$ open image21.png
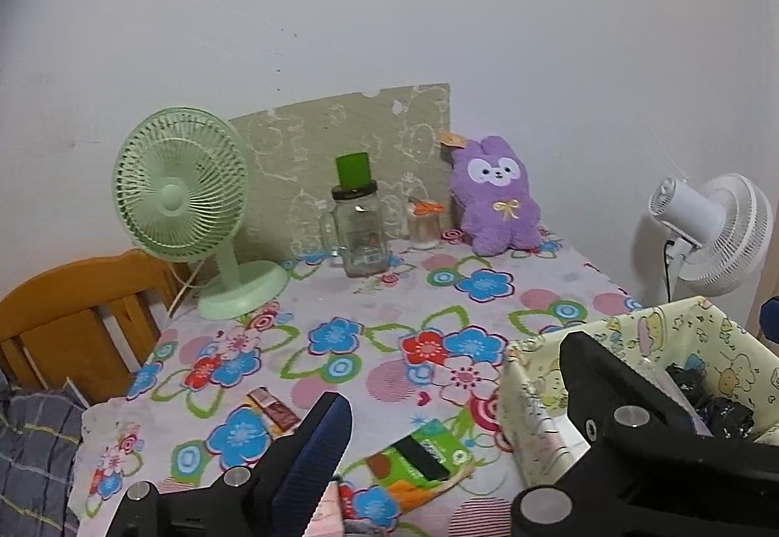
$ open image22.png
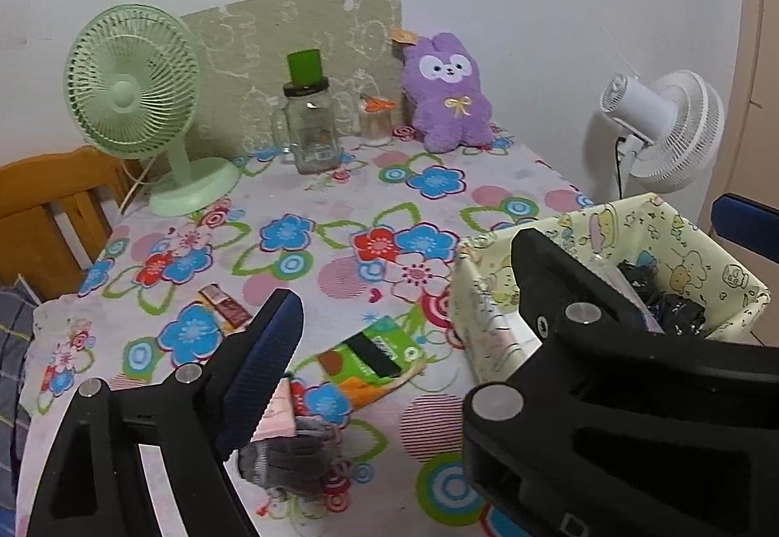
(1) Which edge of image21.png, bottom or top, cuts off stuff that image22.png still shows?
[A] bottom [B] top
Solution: [A] bottom
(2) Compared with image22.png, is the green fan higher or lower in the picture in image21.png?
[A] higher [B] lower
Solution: [B] lower
